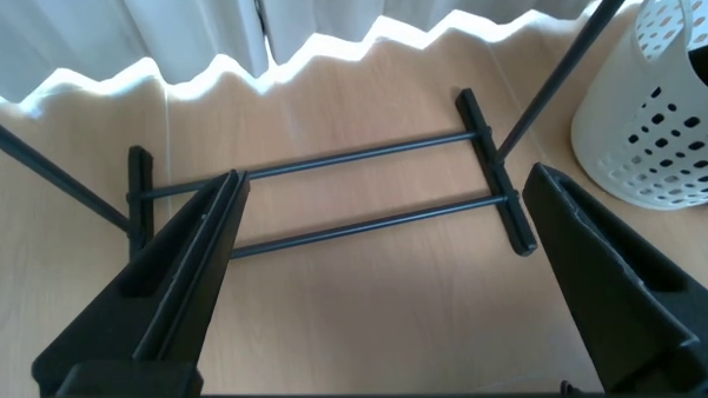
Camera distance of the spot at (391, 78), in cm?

approximately 96.7 cm

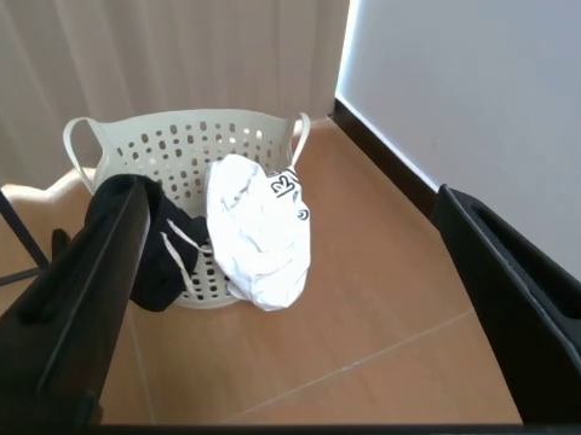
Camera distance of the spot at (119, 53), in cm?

approximately 100.4 cm

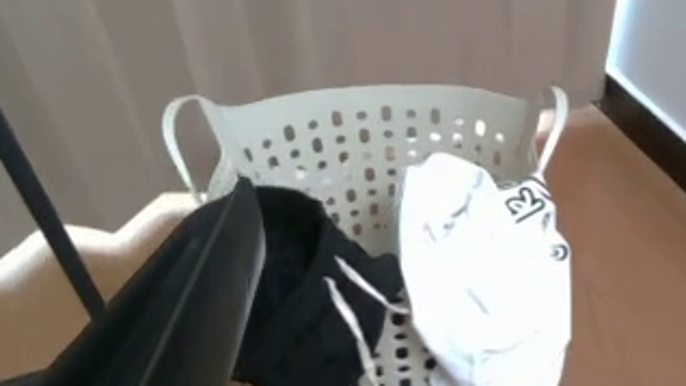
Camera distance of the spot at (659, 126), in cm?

approximately 128.2 cm

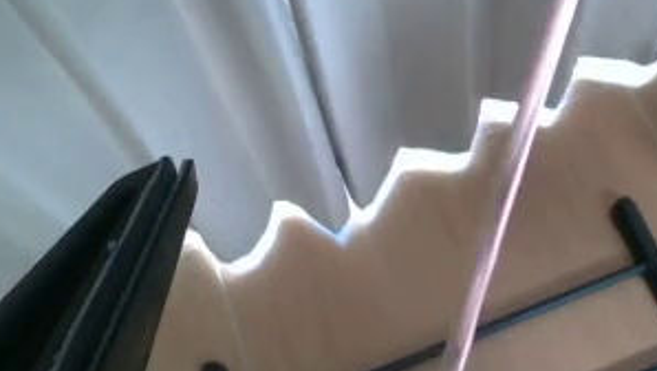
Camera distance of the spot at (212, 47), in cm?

approximately 83.7 cm

